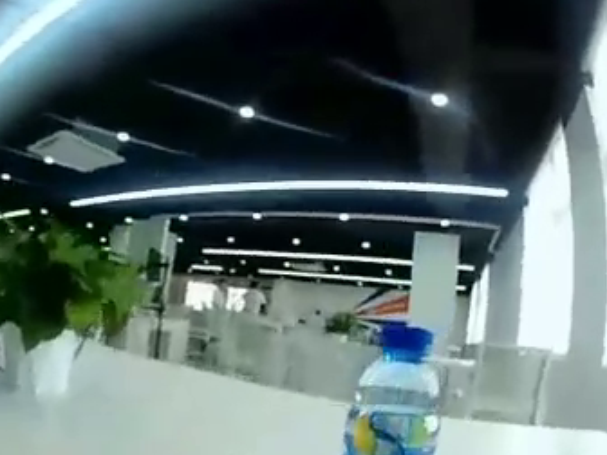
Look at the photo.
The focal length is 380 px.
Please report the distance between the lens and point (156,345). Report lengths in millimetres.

roughly 3960 millimetres

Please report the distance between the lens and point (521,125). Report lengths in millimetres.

roughly 3019 millimetres

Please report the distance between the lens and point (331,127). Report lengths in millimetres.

roughly 3530 millimetres

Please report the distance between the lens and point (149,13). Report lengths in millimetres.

roughly 2299 millimetres

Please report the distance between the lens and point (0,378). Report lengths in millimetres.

roughly 542 millimetres

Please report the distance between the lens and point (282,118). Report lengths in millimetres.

roughly 3458 millimetres

